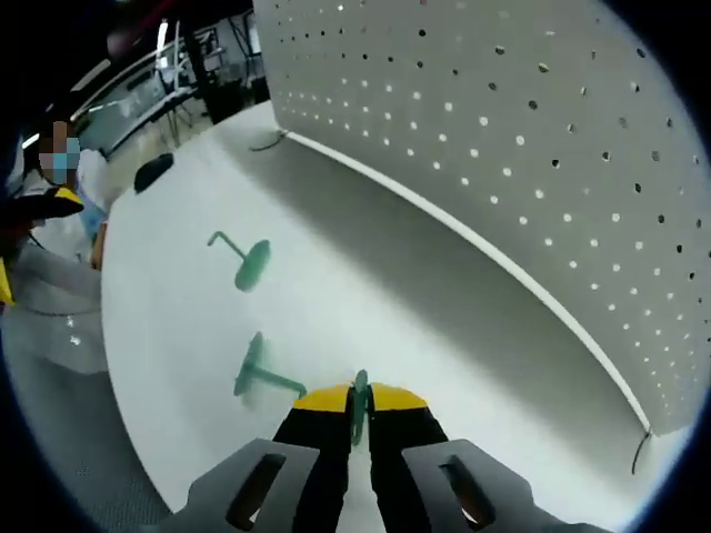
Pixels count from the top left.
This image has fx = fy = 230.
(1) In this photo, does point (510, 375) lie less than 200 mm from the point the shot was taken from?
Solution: yes
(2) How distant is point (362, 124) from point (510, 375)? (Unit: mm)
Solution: 238
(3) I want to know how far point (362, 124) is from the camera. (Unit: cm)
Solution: 18.6
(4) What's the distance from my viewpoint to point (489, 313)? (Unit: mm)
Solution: 152
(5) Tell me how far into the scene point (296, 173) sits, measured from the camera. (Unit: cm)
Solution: 24.0
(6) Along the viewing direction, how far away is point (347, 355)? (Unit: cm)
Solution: 14.1
